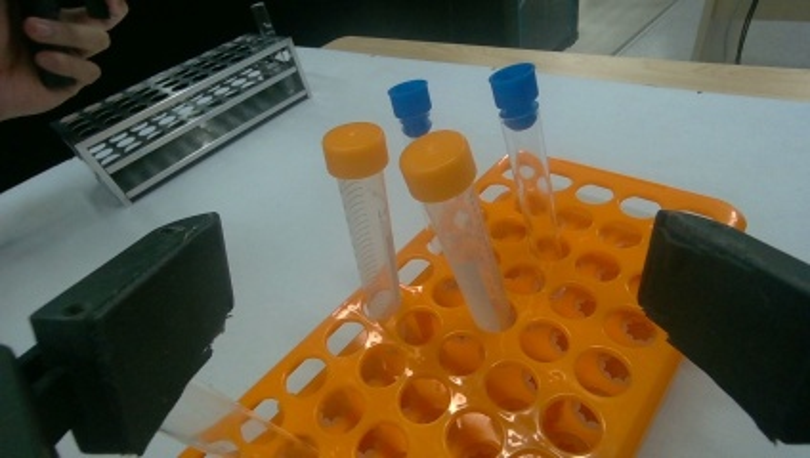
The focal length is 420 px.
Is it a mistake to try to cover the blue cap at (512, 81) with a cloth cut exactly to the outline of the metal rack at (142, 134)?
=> no
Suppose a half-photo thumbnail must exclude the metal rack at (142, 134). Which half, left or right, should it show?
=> right
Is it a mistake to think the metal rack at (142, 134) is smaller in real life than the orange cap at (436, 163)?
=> yes
